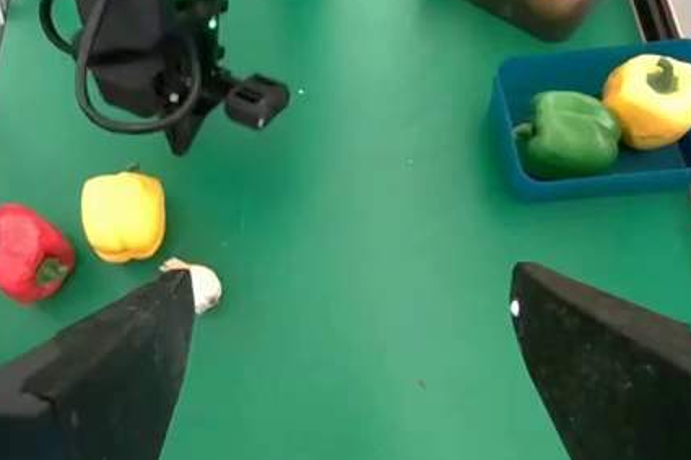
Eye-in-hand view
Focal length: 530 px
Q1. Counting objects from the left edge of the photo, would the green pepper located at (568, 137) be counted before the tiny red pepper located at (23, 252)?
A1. No

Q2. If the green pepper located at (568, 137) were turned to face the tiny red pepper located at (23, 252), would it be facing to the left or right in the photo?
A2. Left

